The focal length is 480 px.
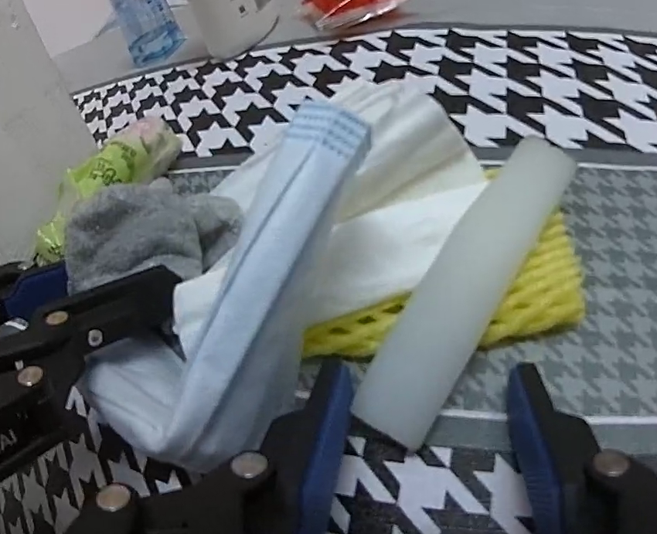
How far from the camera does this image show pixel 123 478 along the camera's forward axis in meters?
0.143

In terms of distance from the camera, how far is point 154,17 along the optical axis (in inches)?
13.81

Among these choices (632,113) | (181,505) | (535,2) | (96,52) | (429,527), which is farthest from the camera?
(96,52)

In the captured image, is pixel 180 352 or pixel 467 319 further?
pixel 180 352

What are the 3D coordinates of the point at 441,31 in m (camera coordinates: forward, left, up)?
(0.261, -0.065, 0.146)

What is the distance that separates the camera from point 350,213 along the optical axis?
0.149 meters

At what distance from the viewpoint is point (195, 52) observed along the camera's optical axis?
35.2 centimetres

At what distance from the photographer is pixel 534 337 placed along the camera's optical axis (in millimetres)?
130

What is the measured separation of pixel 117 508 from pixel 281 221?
6.9 centimetres

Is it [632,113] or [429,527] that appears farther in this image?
[632,113]

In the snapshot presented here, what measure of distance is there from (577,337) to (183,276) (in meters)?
0.129

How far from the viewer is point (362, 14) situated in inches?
10.78

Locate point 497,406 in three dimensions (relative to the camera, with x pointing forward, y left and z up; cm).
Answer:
(12.2, -4.6, -4.0)

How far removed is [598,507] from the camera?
0.064 metres

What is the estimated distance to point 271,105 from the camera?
0.839 feet

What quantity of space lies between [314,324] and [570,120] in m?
0.142

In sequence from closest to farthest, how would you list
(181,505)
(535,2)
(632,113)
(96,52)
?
(181,505), (632,113), (535,2), (96,52)

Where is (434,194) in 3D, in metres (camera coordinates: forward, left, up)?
(0.145, -0.033, 0.023)

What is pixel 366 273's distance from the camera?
0.143 meters

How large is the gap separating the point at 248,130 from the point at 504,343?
17.7 cm

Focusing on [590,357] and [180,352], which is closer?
[590,357]

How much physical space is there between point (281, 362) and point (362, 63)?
7.94 inches

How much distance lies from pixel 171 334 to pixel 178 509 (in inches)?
3.13
